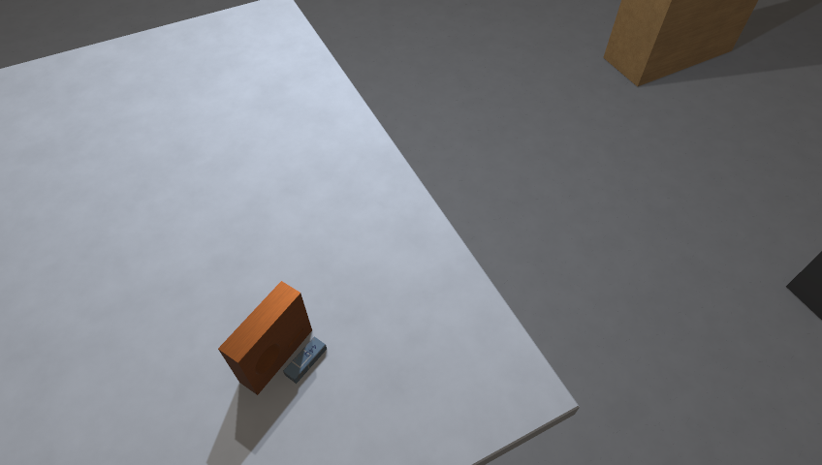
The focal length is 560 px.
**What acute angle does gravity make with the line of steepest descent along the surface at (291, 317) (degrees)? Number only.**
0

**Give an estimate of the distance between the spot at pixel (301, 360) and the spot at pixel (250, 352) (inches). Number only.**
3.5

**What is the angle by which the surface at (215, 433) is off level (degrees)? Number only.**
0

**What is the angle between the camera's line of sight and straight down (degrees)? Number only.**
37

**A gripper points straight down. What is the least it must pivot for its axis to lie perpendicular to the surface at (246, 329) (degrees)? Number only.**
0

